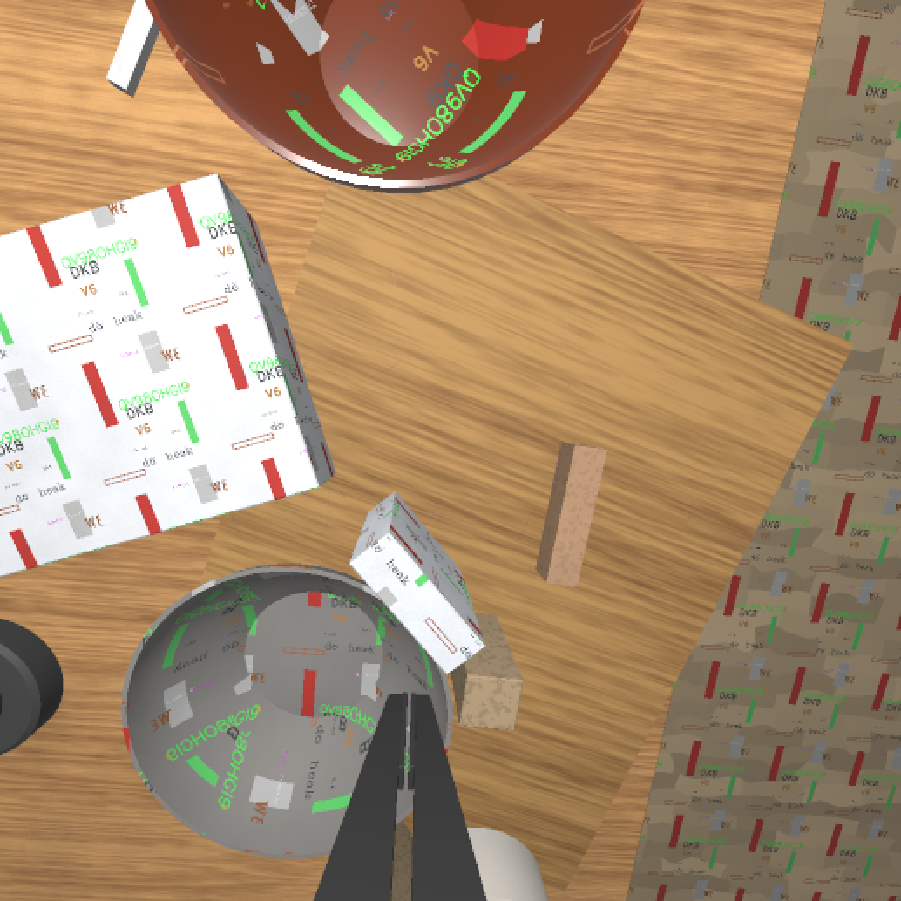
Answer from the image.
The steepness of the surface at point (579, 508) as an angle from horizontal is 0 degrees.
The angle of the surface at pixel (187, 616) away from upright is 25 degrees.
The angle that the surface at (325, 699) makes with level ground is 0 degrees.
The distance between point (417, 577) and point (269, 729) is 19 cm.
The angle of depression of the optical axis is 82 degrees.
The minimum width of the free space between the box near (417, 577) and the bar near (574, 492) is 5 cm.
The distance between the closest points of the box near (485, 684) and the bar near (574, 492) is 4 cm.
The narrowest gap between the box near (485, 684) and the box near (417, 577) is 2 cm.
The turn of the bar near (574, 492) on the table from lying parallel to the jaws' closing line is 84 degrees.
